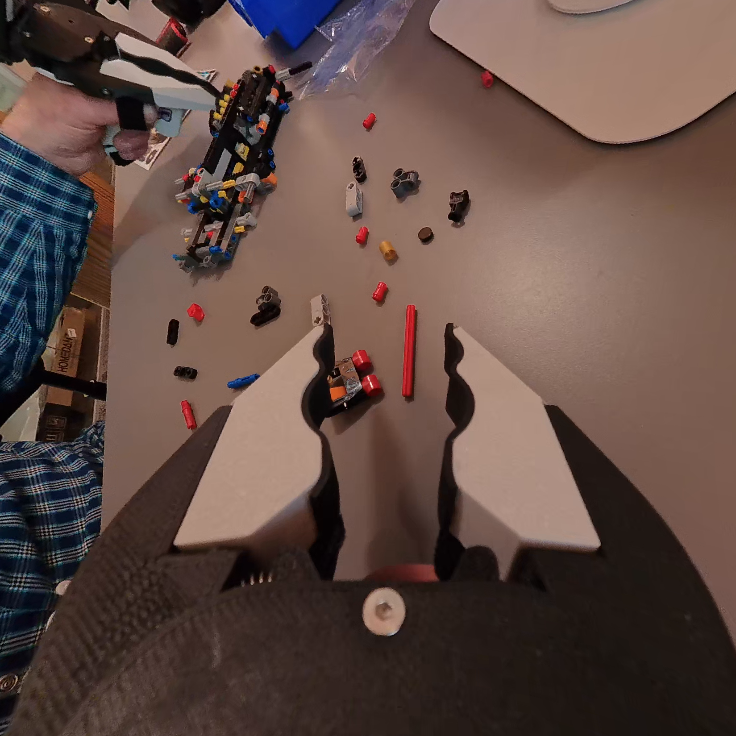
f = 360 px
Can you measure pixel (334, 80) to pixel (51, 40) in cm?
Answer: 24.5 centimetres
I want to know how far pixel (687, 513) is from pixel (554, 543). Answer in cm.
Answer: 7.9 centimetres
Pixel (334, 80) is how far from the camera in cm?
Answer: 30.0 centimetres
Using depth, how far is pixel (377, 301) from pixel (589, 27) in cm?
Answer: 18.1 centimetres
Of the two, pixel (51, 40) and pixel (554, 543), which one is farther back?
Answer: pixel (51, 40)
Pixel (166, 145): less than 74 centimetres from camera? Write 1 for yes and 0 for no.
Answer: 1
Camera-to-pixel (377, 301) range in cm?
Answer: 19.9 centimetres
